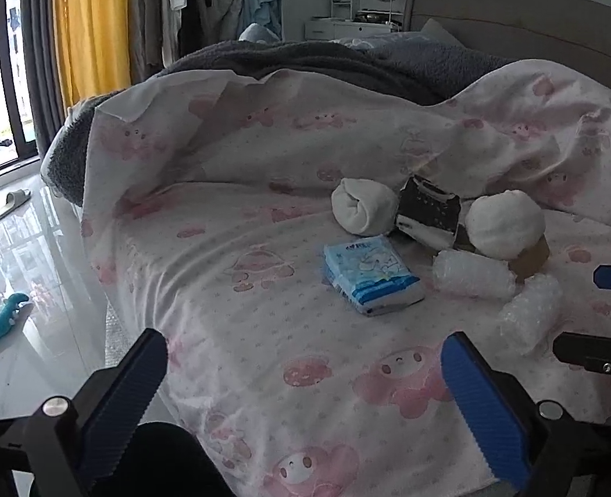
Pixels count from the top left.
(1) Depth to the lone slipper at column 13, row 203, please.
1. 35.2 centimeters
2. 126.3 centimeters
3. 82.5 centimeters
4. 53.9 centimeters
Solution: 2
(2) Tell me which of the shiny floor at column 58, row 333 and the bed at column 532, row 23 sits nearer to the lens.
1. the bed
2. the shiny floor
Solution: 2
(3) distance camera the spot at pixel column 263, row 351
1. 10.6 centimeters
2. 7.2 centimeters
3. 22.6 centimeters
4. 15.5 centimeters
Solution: 3
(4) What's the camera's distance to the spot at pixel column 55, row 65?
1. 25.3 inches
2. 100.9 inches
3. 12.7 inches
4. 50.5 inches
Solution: 4
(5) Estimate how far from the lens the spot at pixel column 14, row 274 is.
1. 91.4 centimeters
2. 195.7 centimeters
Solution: 1
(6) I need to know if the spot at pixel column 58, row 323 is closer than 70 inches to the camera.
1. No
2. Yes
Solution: 2
